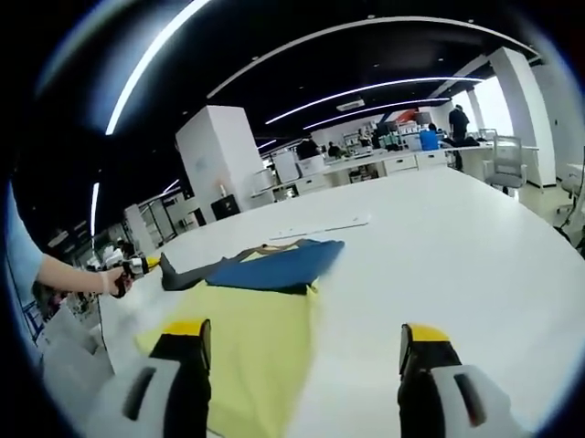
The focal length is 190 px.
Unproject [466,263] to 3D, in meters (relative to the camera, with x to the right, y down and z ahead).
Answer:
(0.235, 0.044, 0.201)

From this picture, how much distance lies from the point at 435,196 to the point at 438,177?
0.279m

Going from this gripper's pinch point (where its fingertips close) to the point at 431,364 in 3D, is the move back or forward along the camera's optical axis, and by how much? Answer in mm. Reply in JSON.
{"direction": "back", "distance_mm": 75}

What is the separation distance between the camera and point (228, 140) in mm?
2633

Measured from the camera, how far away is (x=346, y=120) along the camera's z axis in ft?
18.053

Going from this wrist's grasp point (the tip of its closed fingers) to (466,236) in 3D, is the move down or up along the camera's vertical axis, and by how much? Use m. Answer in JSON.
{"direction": "up", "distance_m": 0.048}

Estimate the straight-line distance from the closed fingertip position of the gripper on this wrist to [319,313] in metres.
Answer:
0.121

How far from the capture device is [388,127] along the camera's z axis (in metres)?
4.487

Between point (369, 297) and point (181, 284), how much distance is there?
1.627ft

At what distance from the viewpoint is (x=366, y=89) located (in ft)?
13.145

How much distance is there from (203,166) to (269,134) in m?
3.042

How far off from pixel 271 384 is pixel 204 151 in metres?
3.229

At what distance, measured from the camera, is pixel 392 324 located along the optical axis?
0.585 ft

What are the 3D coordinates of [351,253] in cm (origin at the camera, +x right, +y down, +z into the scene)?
(9.2, 3.9, 35.7)

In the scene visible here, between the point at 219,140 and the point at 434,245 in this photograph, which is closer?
the point at 434,245

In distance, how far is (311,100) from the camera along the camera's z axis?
4.027 meters

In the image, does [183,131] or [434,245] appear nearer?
[434,245]

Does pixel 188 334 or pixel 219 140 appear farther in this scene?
pixel 219 140

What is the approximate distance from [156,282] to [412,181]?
1.102 metres

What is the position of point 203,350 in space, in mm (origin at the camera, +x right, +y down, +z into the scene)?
(-48, 57, 72)

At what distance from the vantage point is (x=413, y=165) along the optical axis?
1848mm

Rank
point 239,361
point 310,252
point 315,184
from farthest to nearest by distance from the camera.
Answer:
point 315,184
point 310,252
point 239,361

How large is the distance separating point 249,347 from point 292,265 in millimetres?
188

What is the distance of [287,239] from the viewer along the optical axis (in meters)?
0.535

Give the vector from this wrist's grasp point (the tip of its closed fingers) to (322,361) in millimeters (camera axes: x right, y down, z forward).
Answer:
(8, 77, 38)

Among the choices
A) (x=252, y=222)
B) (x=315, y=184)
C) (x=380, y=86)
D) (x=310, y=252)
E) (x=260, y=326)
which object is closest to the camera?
(x=260, y=326)

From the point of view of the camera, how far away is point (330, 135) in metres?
5.764
